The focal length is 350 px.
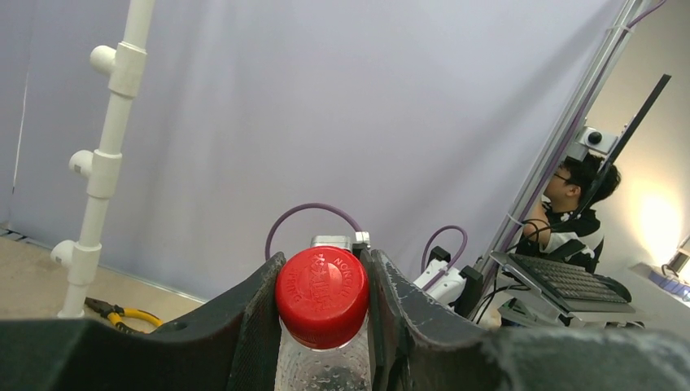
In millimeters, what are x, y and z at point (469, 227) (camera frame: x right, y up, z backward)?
(264, -64, -771)

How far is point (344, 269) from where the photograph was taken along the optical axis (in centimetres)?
11.7

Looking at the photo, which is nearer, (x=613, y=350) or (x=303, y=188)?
(x=613, y=350)

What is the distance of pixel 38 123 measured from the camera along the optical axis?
71.8cm

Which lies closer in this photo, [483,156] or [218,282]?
[483,156]

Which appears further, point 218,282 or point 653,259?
point 653,259

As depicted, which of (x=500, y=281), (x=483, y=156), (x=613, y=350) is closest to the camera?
(x=613, y=350)

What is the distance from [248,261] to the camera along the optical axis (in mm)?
803

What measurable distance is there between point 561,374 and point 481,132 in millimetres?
739

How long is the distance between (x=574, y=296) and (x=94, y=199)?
795 mm

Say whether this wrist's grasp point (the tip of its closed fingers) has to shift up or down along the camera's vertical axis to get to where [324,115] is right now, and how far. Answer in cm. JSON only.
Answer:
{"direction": "up", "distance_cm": 19.2}

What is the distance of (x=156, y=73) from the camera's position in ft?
2.252

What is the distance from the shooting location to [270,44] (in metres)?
0.668

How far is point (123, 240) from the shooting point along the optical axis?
2.600 feet

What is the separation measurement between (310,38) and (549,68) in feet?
1.533

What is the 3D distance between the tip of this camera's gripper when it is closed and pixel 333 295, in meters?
0.038

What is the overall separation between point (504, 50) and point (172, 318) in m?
0.836

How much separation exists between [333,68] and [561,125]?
0.466 meters

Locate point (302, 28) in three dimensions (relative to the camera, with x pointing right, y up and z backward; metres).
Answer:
(-0.091, 0.322, -0.660)

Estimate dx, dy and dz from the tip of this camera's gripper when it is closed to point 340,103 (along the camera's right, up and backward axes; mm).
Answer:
(-12, 213, -551)

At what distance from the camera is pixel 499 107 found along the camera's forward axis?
69.6 cm

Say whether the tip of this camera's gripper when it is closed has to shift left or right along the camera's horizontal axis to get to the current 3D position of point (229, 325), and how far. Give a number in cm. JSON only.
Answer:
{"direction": "left", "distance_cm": 1.8}

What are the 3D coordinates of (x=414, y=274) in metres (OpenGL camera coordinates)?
(0.148, -0.176, -0.806)

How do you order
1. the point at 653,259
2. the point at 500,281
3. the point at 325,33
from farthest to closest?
the point at 653,259, the point at 500,281, the point at 325,33

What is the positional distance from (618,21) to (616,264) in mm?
2444

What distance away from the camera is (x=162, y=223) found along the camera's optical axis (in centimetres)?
77.9

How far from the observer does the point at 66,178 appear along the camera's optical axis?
0.753 metres
